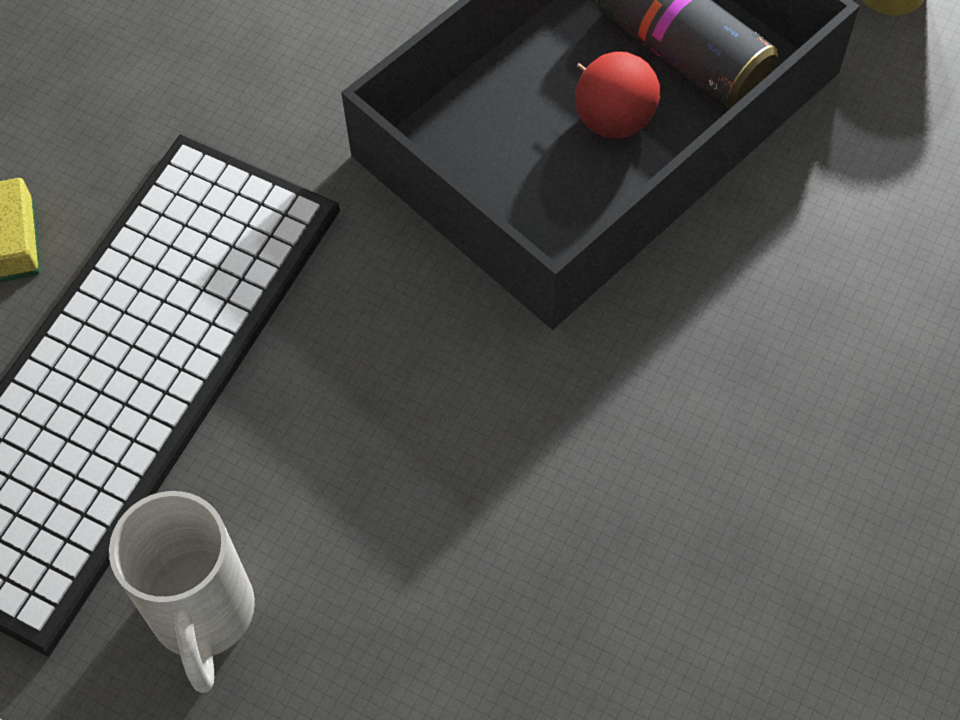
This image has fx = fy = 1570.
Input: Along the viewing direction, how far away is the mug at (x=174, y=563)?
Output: about 97.1 cm
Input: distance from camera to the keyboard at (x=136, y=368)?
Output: about 102.6 cm
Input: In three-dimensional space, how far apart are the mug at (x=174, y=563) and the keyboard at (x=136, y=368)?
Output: about 13.7 cm
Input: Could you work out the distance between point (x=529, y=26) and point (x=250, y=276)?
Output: about 29.2 cm
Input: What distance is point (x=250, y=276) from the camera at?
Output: about 105.6 cm
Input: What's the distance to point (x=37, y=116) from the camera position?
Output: about 113.9 cm
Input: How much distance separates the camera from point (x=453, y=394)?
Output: about 103.2 cm
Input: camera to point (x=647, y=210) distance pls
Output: about 103.4 cm
